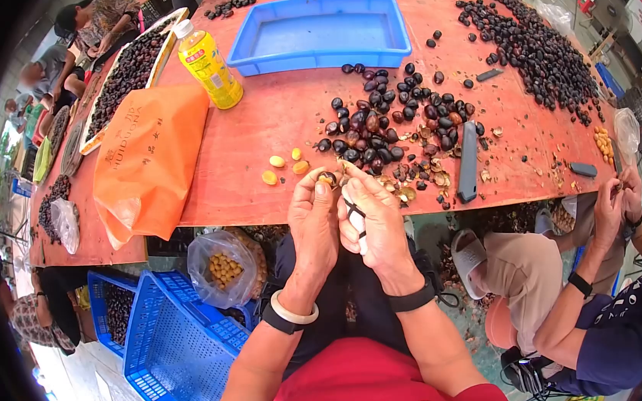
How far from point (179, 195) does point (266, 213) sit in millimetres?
163

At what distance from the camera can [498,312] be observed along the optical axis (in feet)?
1.885

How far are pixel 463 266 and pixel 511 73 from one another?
59.7 centimetres

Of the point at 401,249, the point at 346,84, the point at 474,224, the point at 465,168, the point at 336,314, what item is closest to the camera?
the point at 401,249

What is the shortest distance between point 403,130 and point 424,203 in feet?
0.437

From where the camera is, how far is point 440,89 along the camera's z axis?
39.4cm

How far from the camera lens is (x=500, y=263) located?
36.2 centimetres

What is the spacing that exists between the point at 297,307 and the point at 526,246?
384 mm

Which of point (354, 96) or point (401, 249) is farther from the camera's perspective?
point (354, 96)

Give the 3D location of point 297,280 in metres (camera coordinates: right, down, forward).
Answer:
(-0.030, 0.098, 0.280)

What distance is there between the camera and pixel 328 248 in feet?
0.929

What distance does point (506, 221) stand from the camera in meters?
0.638

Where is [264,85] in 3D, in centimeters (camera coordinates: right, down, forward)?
(-12.1, -23.4, 43.5)

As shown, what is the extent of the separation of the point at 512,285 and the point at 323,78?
1.821 feet

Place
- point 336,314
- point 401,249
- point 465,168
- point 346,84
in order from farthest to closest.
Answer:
1. point 346,84
2. point 336,314
3. point 465,168
4. point 401,249

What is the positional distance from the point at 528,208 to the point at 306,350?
2.896 feet

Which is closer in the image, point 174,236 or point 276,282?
point 276,282

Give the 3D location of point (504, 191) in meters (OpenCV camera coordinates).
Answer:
(0.332, -0.013, 0.334)

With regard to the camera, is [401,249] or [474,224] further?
[474,224]

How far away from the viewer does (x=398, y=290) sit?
0.261 m

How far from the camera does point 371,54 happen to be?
0.379 m

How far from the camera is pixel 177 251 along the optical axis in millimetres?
695

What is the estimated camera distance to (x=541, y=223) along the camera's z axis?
2.040 ft
